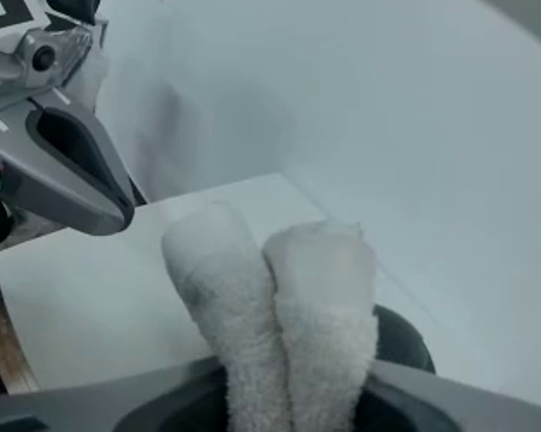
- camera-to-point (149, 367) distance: 0.264 metres.
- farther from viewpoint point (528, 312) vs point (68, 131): Point (528, 312).
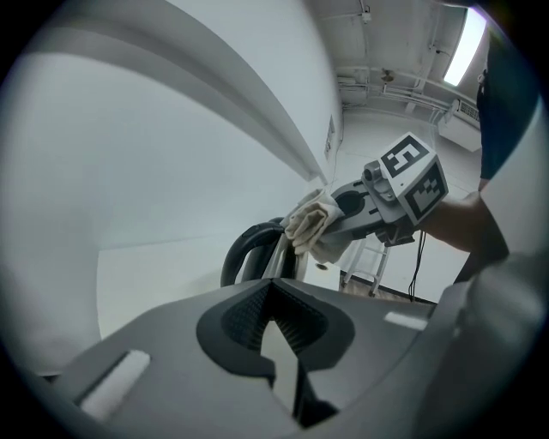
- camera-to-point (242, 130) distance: 0.550 metres.
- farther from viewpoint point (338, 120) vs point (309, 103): Point (338, 120).
